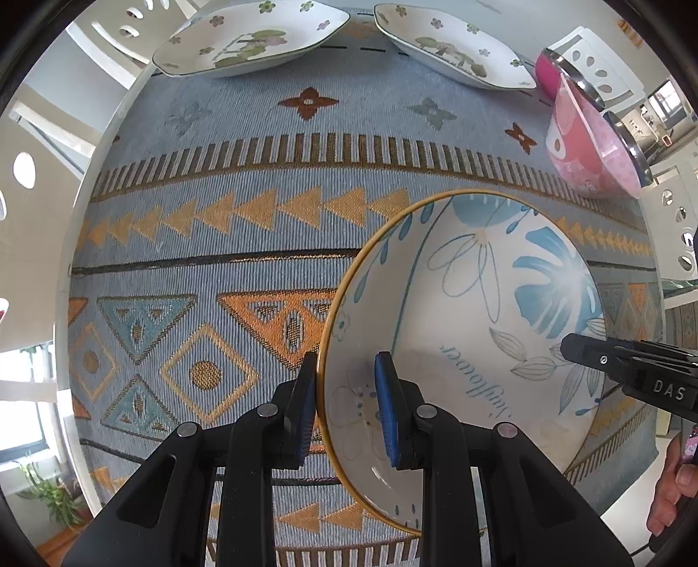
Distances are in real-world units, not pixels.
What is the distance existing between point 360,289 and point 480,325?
0.247 feet

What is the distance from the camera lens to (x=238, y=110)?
15.8 cm

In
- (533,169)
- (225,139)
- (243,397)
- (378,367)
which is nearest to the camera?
(378,367)

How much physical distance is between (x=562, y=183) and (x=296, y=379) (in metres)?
0.28

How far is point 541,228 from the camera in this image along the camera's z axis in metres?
0.13

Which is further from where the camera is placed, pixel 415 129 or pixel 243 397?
pixel 415 129

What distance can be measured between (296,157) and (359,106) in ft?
0.23

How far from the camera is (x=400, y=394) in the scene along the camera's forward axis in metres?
0.09

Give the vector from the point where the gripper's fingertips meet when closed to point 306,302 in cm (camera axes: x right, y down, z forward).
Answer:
(-2.1, -2.9, 0.9)

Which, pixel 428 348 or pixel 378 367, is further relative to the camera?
pixel 428 348

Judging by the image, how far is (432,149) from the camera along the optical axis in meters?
0.17

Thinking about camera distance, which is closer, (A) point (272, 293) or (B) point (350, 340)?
(B) point (350, 340)

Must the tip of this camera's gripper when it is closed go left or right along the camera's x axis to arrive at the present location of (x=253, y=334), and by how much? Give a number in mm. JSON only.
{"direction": "left", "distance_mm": 48}

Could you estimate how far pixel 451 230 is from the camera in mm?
136

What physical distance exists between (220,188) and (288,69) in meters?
0.14

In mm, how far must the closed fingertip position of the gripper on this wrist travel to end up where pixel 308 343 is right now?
22

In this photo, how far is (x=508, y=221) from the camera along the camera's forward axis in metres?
0.14

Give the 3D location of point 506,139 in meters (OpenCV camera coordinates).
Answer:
(0.144, -0.137, 0.182)

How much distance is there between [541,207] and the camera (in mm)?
171

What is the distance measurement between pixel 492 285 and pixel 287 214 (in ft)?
0.41

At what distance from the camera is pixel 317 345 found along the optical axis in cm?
13.7

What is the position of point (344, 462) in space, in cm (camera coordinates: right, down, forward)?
(-0.1, 7.1, 9.5)

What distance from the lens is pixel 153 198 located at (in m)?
0.14

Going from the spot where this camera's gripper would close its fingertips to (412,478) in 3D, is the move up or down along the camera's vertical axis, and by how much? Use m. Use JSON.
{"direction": "down", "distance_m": 0.058}

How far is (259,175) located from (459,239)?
0.409 feet

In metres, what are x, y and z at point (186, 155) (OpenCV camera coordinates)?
(-0.113, -0.096, 0.147)

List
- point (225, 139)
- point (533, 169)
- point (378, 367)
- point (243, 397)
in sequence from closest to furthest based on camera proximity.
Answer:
point (378, 367) → point (243, 397) → point (225, 139) → point (533, 169)
